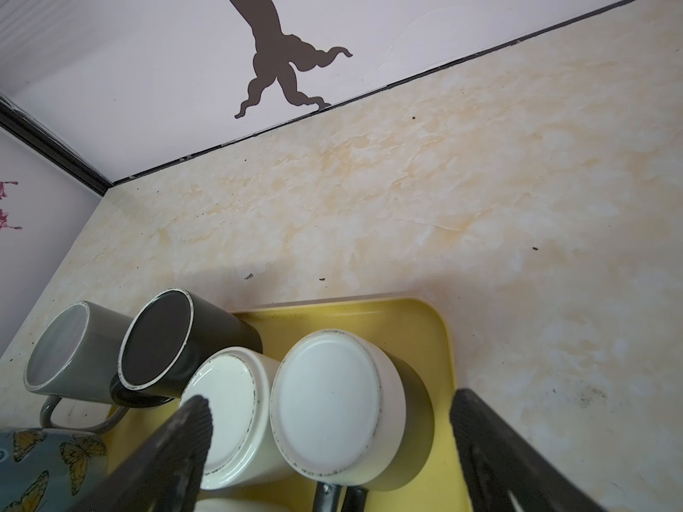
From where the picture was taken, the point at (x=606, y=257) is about 0.232 meters away.
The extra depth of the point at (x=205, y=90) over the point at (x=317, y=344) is 0.350 meters.
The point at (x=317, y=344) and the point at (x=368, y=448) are 0.056 meters apart.
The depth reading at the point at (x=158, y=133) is 0.605 meters.
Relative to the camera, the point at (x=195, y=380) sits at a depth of 0.218 meters.
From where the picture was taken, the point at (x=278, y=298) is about 0.333 meters away.
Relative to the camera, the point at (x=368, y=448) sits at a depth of 0.137 meters.
